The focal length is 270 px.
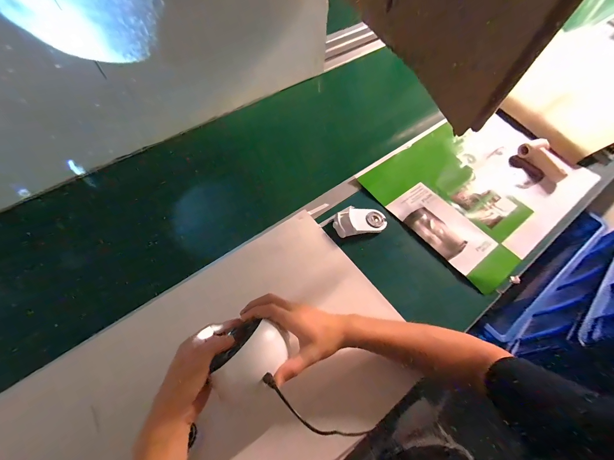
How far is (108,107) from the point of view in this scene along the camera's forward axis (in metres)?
0.611

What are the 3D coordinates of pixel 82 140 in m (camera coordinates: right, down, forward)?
(-0.527, -0.211, 0.627)

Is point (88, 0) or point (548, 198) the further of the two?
point (548, 198)

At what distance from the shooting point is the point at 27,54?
0.491 meters

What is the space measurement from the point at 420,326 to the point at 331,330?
0.146 metres

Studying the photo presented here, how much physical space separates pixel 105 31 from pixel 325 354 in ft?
2.369

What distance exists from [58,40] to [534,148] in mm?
1076

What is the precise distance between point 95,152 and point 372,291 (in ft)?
2.388

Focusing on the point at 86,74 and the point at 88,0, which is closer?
the point at 88,0

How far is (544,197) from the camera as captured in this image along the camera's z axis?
66.7 centimetres

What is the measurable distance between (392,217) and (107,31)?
2.270 ft

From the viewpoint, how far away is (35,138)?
0.585m

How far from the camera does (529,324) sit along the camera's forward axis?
953mm

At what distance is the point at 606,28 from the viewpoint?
4.882ft

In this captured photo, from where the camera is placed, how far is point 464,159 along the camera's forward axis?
70.0 centimetres

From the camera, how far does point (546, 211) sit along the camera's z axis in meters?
0.679

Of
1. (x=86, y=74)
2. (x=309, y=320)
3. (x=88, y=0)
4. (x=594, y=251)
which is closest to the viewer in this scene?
(x=309, y=320)

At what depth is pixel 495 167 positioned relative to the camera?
0.701 meters

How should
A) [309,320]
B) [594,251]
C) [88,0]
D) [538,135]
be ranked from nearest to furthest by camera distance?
[309,320] → [88,0] → [538,135] → [594,251]

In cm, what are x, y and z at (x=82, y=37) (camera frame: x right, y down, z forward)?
(-43.1, -37.1, 51.3)

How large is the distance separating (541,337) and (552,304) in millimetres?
154

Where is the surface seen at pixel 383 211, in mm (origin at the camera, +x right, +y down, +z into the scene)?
(172, -41, 598)

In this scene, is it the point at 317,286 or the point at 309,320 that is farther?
the point at 317,286
